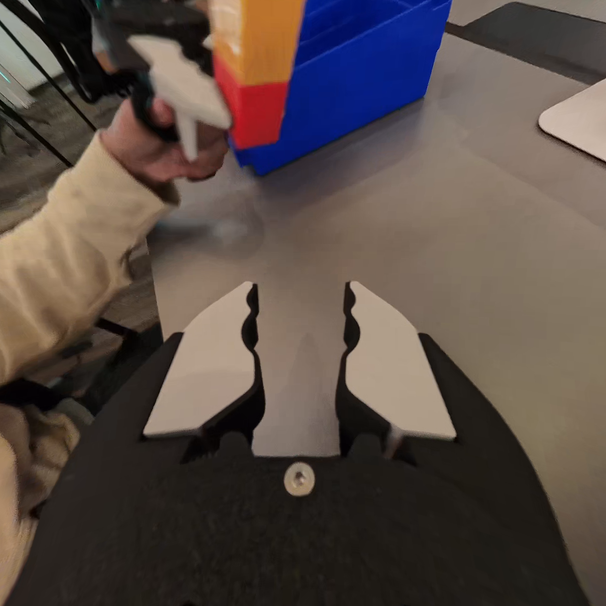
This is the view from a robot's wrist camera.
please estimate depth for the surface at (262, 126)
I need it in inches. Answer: 6.4 inches, roughly.
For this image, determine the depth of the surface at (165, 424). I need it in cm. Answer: I'd say 6.2 centimetres.
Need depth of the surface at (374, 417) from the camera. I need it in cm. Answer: It's about 6.5 centimetres away.
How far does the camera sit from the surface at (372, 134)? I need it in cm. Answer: Close to 35.3 centimetres.
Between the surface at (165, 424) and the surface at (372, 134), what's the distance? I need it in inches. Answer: Just about 16.3 inches.
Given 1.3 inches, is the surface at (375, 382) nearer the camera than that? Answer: no
